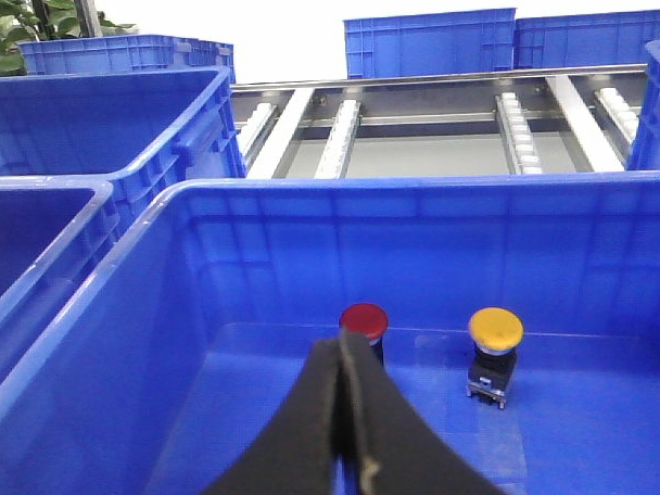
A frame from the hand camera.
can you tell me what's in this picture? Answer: a dark gripper points into a blue plastic crate with a red-capped and a yellow-capped item inside, with more blue crates and a metal roller rack behind.
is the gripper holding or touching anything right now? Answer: nothing that can be seen
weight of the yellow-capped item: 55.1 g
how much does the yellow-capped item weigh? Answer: 55.1 g
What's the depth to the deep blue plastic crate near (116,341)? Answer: 0.369 m.
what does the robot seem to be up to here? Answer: it looks like it's reaching into a blue crate to pick out one of the round-capped items.
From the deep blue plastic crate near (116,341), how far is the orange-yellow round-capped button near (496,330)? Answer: 0.270 m.
